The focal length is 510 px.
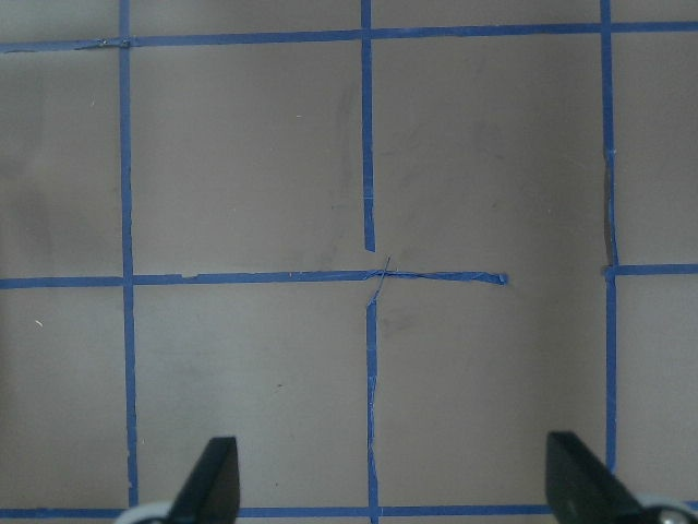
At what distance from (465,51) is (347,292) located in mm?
264

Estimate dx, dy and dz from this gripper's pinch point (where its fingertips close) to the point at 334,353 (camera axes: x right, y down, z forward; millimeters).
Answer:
(-28, 32, 348)

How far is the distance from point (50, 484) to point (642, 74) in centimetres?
72.4

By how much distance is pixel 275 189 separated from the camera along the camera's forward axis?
0.51 m

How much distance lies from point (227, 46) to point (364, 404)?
382 millimetres

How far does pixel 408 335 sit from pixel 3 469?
438mm

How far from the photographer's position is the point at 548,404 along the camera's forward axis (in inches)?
19.90

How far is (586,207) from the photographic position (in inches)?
19.69

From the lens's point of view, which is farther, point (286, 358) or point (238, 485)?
point (286, 358)

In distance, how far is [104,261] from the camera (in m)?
0.51

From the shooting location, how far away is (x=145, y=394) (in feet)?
1.68

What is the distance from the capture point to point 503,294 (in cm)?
50.4

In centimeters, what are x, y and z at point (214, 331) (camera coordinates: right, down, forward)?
(-13.7, 6.8, 51.0)

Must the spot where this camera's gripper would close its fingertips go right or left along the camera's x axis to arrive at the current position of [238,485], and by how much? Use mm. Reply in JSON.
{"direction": "left", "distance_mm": 45}

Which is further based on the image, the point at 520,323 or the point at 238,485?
the point at 520,323

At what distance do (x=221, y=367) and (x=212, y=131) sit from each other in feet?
0.78

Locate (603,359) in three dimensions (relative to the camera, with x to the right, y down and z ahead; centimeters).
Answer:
(25.2, 9.5, 50.4)

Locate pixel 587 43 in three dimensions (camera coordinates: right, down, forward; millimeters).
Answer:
(233, -217, 496)

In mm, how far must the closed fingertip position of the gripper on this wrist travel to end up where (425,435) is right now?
372

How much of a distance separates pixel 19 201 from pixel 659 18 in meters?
0.66

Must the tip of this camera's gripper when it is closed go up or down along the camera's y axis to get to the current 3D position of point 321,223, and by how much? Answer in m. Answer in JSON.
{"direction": "up", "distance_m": 0.098}

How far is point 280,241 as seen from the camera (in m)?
0.51

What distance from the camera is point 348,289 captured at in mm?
506

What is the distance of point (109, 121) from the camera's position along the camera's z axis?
0.51 metres
